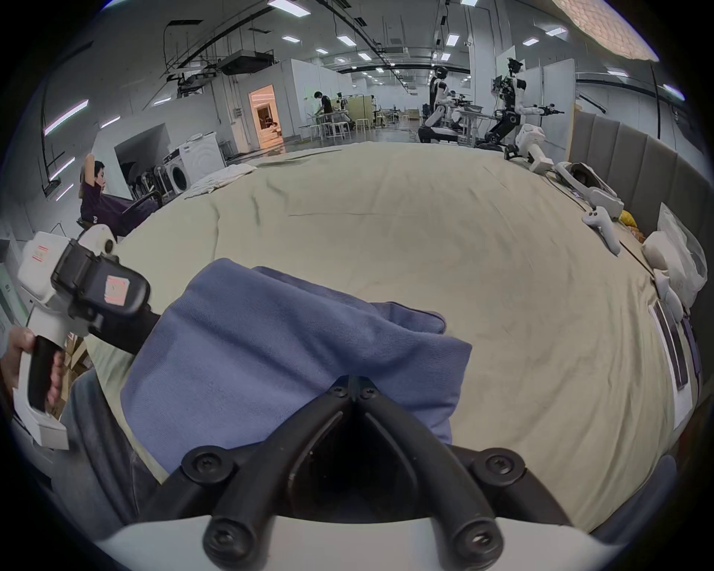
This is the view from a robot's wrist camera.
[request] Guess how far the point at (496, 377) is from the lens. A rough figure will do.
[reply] 11 cm
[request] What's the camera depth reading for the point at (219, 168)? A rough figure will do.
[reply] 204 cm
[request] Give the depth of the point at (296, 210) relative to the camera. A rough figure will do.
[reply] 31 cm
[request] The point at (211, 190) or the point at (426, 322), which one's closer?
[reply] The point at (426, 322)
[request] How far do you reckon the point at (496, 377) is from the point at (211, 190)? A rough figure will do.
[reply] 85 cm
